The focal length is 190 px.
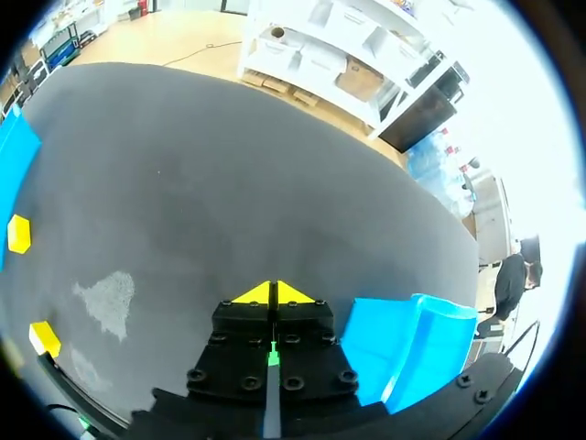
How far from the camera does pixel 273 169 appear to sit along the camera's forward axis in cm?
16.2

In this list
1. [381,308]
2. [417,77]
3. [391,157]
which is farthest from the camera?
[391,157]

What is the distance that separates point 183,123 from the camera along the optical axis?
0.494 feet

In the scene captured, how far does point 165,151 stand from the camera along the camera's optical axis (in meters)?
0.139

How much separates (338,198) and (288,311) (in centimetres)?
11.5

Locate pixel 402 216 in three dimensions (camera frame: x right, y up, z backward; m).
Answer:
(0.140, -0.004, -0.192)

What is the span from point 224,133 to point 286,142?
0.188ft

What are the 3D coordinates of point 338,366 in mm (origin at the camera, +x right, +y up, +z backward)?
(22, -58, -54)

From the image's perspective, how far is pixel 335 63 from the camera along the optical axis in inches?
34.09

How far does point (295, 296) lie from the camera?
10.3cm

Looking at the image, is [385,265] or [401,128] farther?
[401,128]

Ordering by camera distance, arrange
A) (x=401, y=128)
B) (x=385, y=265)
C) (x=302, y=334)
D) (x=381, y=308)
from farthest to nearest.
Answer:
1. (x=401, y=128)
2. (x=385, y=265)
3. (x=381, y=308)
4. (x=302, y=334)

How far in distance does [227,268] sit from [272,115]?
0.149 metres

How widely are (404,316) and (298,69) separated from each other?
1.352m

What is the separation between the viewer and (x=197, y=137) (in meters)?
0.151

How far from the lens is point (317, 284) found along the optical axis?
0.145 meters

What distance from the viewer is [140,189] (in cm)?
12.6

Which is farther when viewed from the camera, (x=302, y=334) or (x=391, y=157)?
(x=391, y=157)

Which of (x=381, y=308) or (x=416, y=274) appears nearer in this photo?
(x=381, y=308)

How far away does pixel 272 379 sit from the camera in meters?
0.112

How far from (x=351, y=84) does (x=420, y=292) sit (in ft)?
4.533

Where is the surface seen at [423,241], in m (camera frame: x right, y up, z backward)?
(0.180, -0.035, -0.194)

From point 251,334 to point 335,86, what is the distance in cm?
149.0
